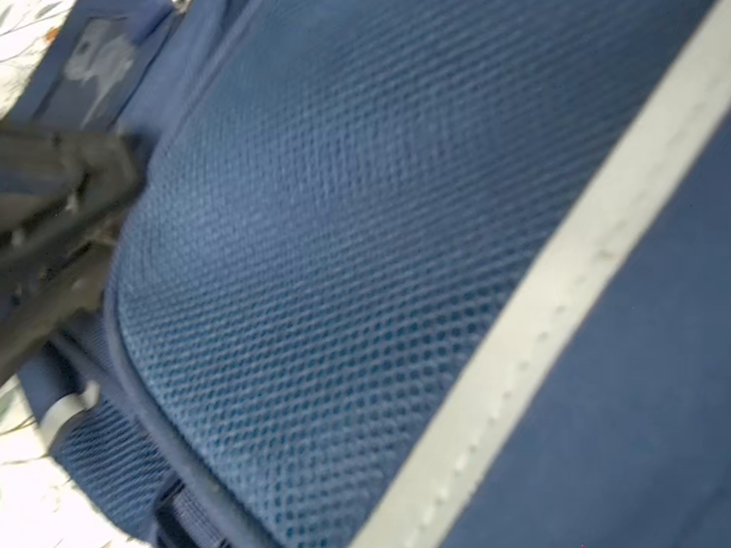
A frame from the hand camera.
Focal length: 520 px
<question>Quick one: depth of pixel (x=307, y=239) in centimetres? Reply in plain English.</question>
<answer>The camera is separated from pixel (x=307, y=239) by 9.1 cm.</answer>
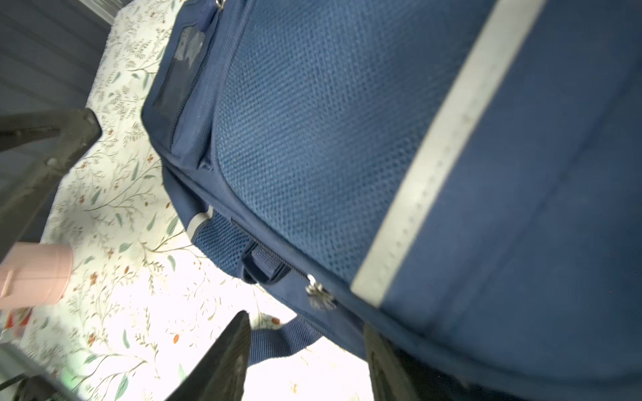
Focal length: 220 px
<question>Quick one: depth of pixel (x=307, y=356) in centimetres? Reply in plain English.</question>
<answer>The camera is separated from pixel (x=307, y=356) by 17.7 cm.</answer>
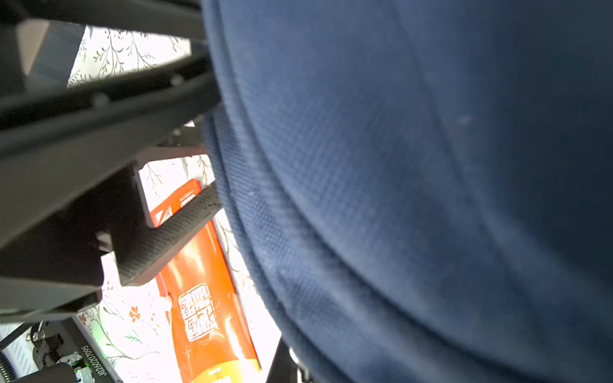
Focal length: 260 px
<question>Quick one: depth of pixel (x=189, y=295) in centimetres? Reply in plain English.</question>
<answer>The camera is separated from pixel (x=189, y=295) by 22.2 cm.</answer>
